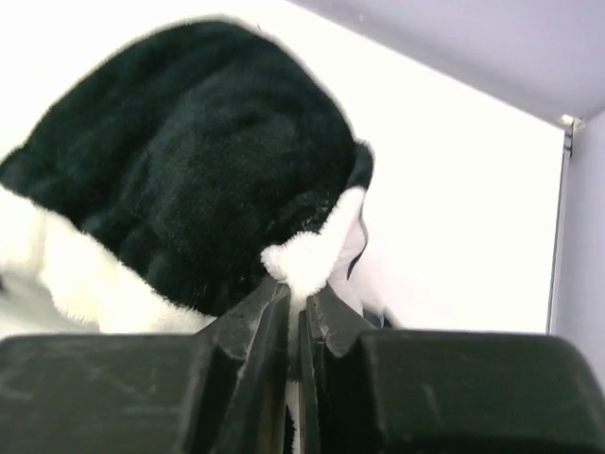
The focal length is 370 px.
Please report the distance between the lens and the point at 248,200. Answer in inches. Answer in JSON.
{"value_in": 6.0}
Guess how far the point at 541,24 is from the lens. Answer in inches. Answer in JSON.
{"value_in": 22.2}
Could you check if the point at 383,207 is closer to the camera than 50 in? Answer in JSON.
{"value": true}
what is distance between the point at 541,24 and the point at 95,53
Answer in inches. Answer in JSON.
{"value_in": 26.0}
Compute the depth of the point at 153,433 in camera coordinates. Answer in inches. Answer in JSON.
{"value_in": 1.1}
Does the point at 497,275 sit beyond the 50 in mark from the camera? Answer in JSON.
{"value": false}
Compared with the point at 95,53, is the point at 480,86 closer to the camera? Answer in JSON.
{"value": false}
